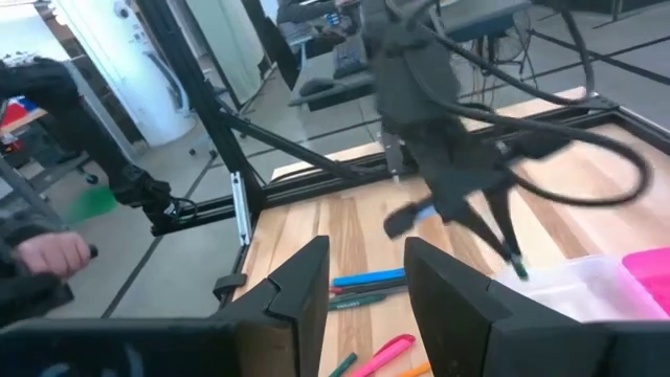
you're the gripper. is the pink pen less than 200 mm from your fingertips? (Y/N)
N
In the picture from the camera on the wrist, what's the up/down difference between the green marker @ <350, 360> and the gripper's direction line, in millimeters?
down by 282 mm
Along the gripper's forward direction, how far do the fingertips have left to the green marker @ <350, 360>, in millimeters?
approx. 216 mm
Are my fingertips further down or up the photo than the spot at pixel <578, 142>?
down
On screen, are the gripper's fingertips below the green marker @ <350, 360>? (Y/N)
N
